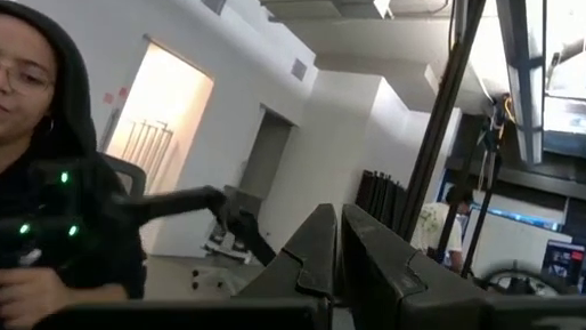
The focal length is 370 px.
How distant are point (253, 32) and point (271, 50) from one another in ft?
1.03

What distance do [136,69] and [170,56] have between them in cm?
36.9

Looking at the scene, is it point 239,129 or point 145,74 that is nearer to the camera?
point 145,74

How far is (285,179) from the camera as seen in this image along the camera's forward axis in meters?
4.62

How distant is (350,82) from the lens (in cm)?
455.3

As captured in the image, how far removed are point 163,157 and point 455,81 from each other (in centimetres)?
328.6

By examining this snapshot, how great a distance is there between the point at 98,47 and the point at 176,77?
719mm

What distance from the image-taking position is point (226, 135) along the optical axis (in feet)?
13.41

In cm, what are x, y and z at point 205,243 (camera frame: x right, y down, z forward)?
(-93.9, 85.0, 404.7)

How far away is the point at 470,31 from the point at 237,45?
3.43m

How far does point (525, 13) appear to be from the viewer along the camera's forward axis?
2.13 meters

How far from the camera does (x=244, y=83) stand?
4.12m

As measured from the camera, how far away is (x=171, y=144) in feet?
12.19

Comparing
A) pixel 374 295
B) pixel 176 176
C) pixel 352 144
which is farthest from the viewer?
pixel 352 144

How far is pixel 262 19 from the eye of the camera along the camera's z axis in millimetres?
4145

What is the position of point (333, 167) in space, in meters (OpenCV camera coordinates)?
(0.480, 0.024, 4.325)

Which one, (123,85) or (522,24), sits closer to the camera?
(522,24)

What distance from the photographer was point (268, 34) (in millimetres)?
4241

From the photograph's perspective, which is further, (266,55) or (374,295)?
(266,55)

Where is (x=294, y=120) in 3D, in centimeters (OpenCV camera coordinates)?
(2.8, -56.7, 469.9)

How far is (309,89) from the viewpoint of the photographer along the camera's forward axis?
482.9 cm

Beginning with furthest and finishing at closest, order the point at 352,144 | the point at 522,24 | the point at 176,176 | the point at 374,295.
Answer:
the point at 352,144 > the point at 176,176 > the point at 522,24 > the point at 374,295

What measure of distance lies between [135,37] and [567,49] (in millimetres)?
3556
